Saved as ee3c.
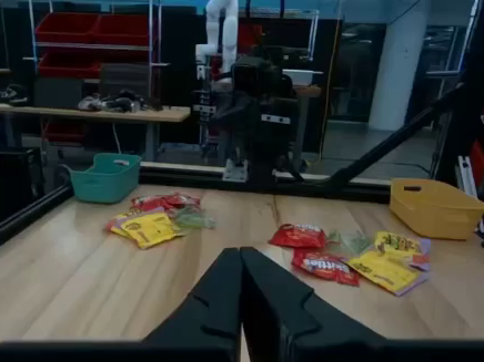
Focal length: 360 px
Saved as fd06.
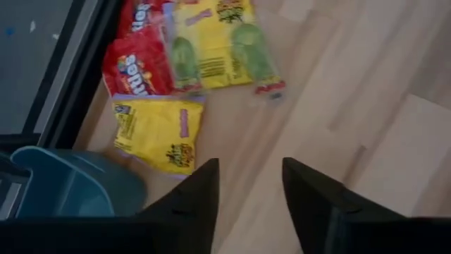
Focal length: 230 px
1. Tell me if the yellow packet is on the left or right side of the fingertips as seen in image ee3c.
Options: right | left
right
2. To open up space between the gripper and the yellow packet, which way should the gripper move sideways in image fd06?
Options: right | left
right
